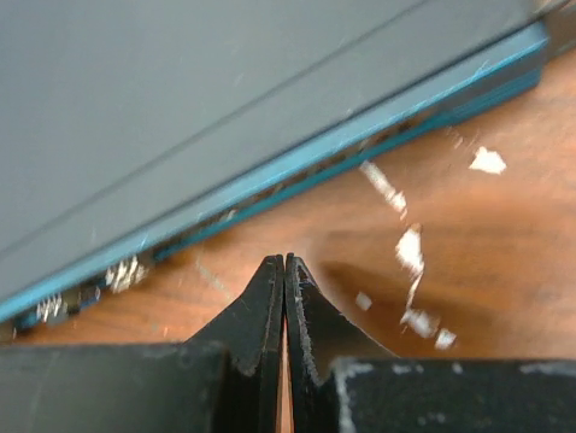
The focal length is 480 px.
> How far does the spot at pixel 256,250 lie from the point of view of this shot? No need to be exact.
around 17 centimeters
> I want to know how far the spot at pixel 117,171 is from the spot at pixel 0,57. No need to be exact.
around 8 centimeters
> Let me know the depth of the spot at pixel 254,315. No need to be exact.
around 10 centimeters
